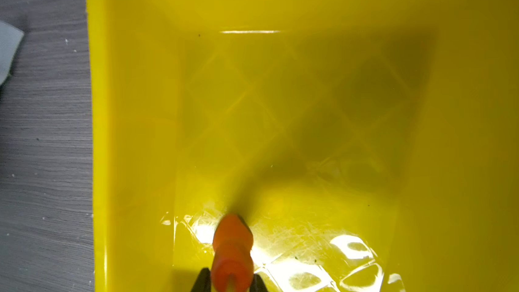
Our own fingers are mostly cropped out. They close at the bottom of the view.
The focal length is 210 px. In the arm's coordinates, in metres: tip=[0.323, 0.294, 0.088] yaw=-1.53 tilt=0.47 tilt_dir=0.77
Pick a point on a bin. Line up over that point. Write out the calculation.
Bin: at (140, 124)
Where the gripper would land: (232, 281)
Error right in the image ≈ -0.058 m
Error up in the image ≈ 0.068 m
Image right, in the arm's axes = (cos(yaw), sin(yaw)) = (cos(-1.53), sin(-1.53)) = (0.041, -0.999)
Image up, in the arm's axes = (-sin(yaw), cos(yaw)) = (0.999, 0.041)
Move = error right × image right + error up × image up = -0.058 × (0.041, -0.999) + 0.068 × (0.999, 0.041) = (0.066, 0.061) m
Goal = tip + move = (0.323, 0.294) + (0.066, 0.061) = (0.389, 0.355) m
Distance to move = √(0.066² + 0.061²) = 0.090 m
Lined up before the move (within 0.02 m)? 0.090 ≥ 0.02, so no
